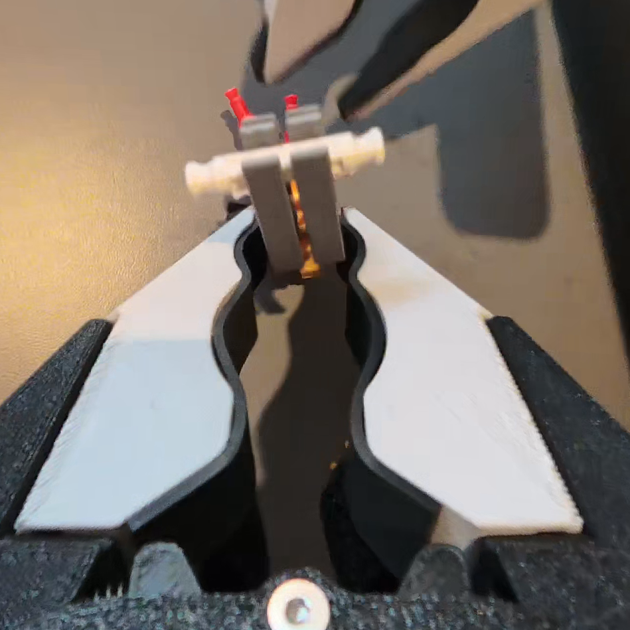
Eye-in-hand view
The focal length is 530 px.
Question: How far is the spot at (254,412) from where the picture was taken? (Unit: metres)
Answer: 0.154 metres.

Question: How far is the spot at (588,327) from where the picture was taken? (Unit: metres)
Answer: 0.202 metres.

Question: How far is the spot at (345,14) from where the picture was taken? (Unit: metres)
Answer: 0.107 metres.

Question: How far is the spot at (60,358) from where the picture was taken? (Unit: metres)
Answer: 0.087 metres.

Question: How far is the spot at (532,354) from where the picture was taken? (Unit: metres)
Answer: 0.088 metres.

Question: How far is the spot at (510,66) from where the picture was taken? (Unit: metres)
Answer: 0.193 metres.

